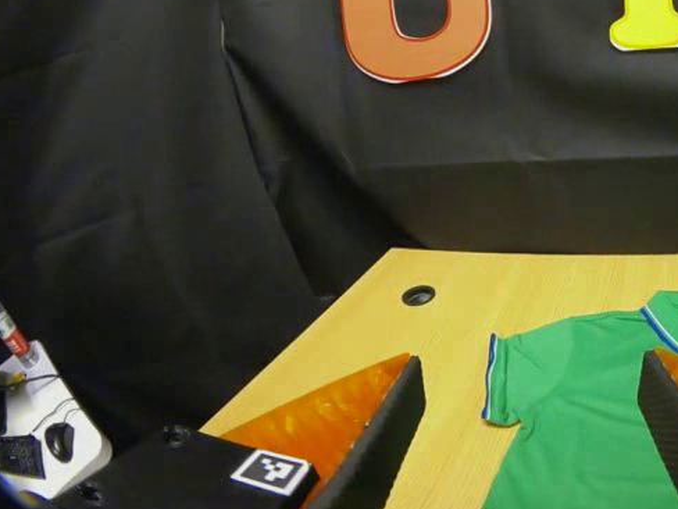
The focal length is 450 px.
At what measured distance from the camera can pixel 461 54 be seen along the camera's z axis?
0.548 m

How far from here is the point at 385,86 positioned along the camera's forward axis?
25.62 inches

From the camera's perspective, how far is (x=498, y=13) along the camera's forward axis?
48.8 centimetres

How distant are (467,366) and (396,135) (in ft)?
1.350

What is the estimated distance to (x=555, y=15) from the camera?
44.1 cm

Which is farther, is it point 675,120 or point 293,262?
point 293,262

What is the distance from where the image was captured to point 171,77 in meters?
0.705

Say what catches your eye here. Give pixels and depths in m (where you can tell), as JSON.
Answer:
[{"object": "side desk", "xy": [21, 420]}, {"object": "shirt", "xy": [612, 452], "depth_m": 0.295}]

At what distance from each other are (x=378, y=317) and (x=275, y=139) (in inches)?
16.71

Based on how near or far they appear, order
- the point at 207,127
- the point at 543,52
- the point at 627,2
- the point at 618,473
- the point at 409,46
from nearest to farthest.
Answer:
1. the point at 618,473
2. the point at 627,2
3. the point at 543,52
4. the point at 409,46
5. the point at 207,127

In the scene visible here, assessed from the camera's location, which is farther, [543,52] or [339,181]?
[339,181]

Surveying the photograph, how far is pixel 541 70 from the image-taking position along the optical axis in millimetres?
487

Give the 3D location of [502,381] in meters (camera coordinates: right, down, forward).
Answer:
(0.156, 0.155, 0.427)

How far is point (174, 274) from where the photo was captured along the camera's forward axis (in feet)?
2.569

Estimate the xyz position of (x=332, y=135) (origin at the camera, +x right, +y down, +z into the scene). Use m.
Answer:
(-0.018, -0.225, 0.744)

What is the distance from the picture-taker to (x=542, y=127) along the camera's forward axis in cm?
52.5

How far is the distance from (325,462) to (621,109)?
1.831ft

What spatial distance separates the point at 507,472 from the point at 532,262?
0.395 meters
